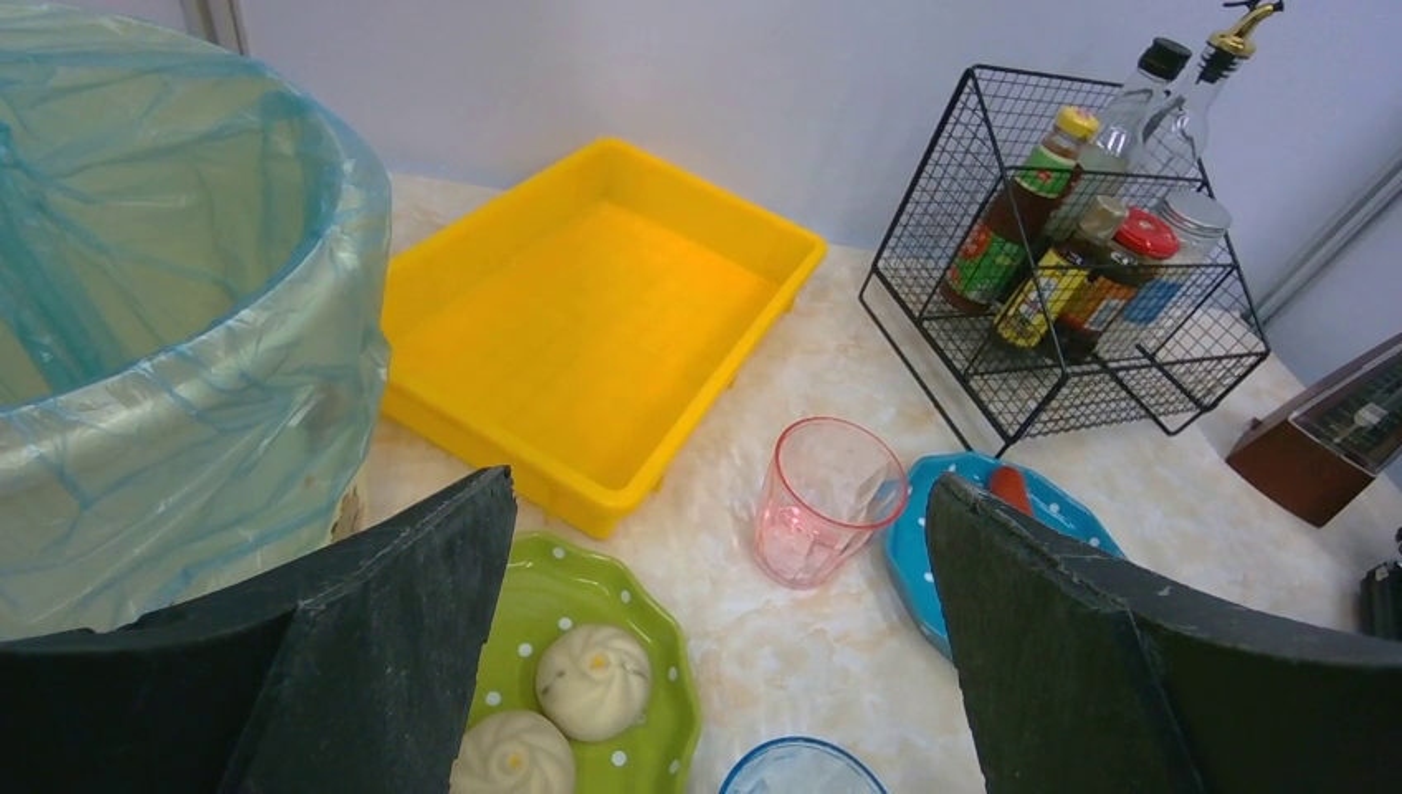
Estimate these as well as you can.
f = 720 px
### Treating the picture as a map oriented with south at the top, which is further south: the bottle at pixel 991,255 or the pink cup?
The bottle.

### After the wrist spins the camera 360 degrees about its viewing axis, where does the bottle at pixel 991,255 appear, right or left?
Right.

